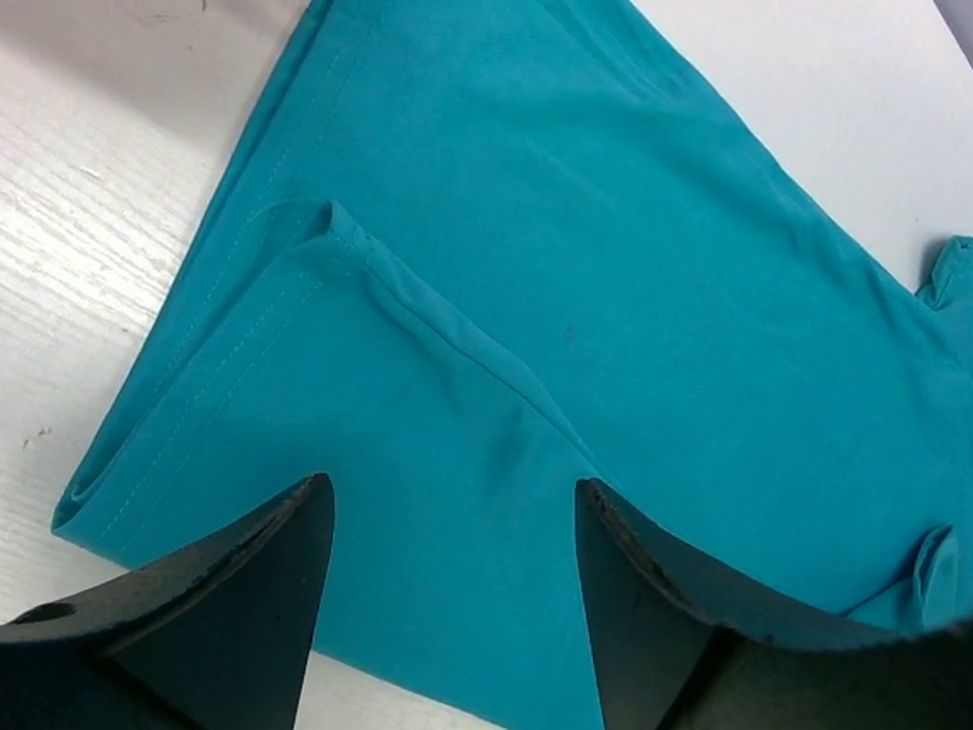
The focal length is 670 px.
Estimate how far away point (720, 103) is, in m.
0.32
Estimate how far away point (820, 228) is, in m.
0.36
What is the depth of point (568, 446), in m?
0.30
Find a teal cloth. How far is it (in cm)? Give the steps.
Location: (561, 277)
Opposite edges: (465, 707), (734, 115)
Size in the image = √((734 − 465)² + (707 − 115)²) = 650 px
Physical size ≈ 30.8 cm
Depth = focal length × physical size ÷ size in the image = 670 × 30.8 ÷ 650 = 31.7 cm
